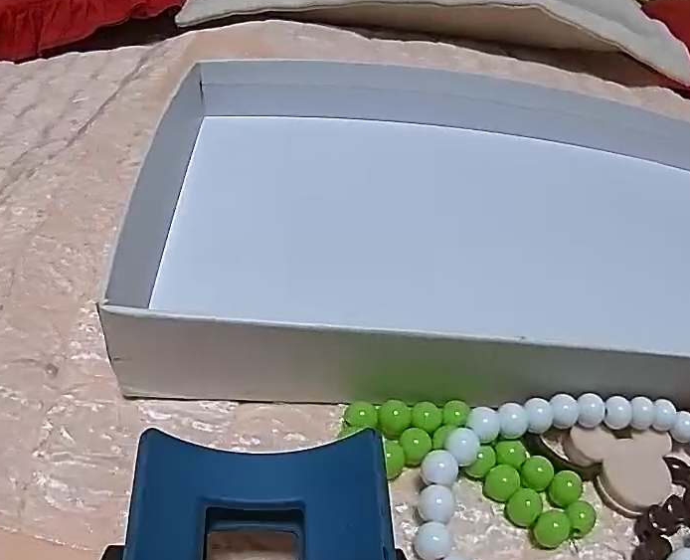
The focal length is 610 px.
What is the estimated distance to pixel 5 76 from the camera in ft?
1.332

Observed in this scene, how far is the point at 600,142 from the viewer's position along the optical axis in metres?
0.345

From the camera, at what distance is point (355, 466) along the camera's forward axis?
11.3 centimetres

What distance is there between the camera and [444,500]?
0.139 meters

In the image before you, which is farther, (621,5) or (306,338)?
(621,5)

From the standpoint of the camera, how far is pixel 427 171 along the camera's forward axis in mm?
289

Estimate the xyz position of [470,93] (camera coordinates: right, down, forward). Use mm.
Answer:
(72, -106, 330)

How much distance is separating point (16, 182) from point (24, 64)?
247 millimetres

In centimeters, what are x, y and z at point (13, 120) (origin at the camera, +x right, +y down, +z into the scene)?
(-19.9, -11.0, 33.8)

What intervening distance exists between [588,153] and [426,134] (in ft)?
0.329

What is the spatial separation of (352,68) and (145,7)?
224mm

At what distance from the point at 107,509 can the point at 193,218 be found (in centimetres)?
13.4

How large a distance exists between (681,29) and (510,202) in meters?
0.477

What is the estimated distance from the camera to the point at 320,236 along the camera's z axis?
0.237m

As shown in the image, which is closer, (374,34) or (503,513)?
(503,513)

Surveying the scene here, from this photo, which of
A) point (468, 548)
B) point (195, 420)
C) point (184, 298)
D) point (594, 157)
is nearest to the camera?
point (468, 548)

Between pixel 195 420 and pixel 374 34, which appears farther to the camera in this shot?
pixel 374 34

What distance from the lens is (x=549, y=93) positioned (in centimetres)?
33.2

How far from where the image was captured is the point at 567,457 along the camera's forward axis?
165 mm

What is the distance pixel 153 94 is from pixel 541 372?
26.1cm

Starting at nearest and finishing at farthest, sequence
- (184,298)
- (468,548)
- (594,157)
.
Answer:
(468,548)
(184,298)
(594,157)

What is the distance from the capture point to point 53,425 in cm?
15.6

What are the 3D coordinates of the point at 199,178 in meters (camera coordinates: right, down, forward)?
(-0.064, -0.047, 0.269)
